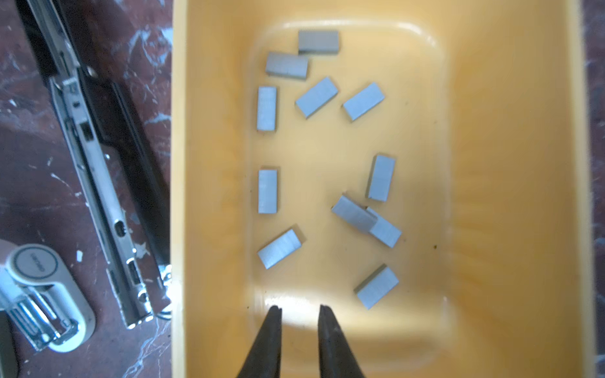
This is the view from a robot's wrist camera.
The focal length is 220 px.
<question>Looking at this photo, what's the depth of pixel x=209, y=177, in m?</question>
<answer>about 0.102 m</answer>
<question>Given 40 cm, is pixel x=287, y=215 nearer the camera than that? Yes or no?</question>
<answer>yes</answer>
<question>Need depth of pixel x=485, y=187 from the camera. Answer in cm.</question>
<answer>about 12.7 cm</answer>
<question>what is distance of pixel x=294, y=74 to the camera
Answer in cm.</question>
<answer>about 14.6 cm</answer>
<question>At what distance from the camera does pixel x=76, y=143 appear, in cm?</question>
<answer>about 11.8 cm</answer>
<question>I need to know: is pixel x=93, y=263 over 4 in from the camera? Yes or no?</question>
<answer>yes</answer>
